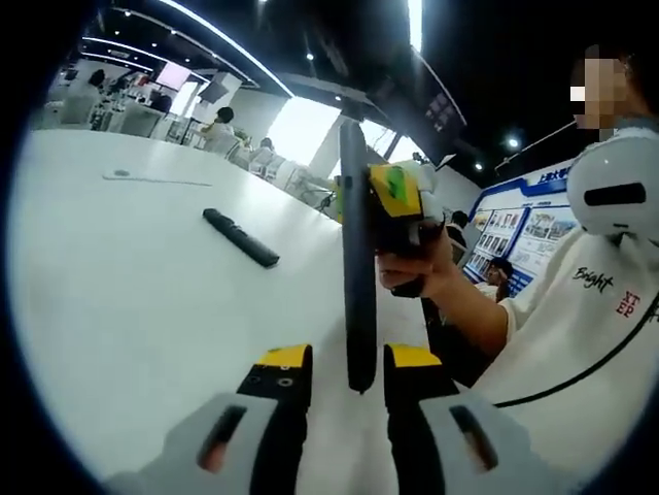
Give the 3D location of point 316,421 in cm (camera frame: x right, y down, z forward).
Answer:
(-1.9, 11.6, 11.3)

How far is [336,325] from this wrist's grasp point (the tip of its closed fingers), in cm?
11.7

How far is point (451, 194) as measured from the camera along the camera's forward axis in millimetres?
4109

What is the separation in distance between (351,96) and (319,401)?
4.687m

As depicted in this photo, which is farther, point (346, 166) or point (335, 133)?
point (335, 133)

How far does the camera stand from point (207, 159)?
73.1 cm

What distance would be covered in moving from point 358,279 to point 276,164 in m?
4.050

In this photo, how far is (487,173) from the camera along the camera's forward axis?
11.478ft

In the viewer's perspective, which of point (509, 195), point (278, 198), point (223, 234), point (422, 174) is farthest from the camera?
point (509, 195)

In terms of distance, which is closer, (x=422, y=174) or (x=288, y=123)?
(x=422, y=174)

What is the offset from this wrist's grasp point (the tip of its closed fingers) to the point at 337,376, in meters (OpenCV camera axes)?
(-0.003, 0.058, 0.039)

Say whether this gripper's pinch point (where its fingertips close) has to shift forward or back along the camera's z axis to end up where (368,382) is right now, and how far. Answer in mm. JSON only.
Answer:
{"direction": "back", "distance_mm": 36}

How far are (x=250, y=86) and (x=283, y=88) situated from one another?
1341 mm

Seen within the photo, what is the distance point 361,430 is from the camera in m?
0.118

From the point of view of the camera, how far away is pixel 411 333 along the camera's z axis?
305 mm

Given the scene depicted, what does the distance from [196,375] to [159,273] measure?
107 mm

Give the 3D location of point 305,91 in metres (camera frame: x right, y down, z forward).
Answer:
(-0.922, -3.804, 4.092)

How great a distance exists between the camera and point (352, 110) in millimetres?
4231

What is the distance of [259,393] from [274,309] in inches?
5.70

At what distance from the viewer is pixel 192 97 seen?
11.269 feet

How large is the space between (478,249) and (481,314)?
314.2cm

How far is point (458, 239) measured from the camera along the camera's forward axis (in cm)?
194.7

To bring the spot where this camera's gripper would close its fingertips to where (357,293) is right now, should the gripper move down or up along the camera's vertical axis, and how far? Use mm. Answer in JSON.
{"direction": "up", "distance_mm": 32}

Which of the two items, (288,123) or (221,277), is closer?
(221,277)

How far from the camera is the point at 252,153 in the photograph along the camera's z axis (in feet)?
10.354

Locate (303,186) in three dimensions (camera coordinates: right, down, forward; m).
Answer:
(-0.867, -1.374, 4.427)

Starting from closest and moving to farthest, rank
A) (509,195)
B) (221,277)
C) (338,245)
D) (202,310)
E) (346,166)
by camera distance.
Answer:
(346,166) → (202,310) → (221,277) → (338,245) → (509,195)
